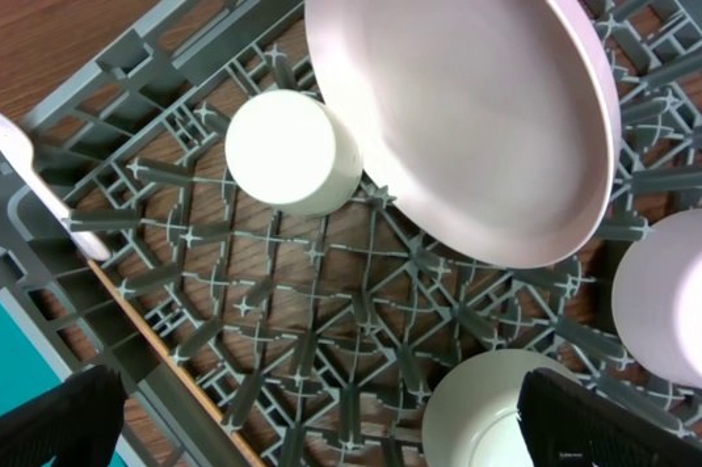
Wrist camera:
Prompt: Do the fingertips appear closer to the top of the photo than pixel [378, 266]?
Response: No.

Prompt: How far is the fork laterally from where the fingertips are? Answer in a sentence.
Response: The lateral move that lines the hand up with the fork is 180 millimeters to the left.

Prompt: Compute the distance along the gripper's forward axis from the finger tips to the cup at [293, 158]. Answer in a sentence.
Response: Along where the gripper points, the separation between its tips and the cup at [293, 158] is 135 millimeters.

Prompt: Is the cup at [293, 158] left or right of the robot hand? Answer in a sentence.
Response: Horizontally, the cup at [293, 158] is offset from the gripper to the left.

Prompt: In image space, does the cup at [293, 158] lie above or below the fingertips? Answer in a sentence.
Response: In the image, the cup at [293, 158] is above the fingertips.

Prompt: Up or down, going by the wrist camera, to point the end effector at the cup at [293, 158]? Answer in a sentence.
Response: In the gripper's camera frame, the direction toward the cup at [293, 158] is up.

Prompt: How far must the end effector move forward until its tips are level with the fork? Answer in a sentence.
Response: The remaining forward travel before the fingers are even with the fork is 169 millimeters.

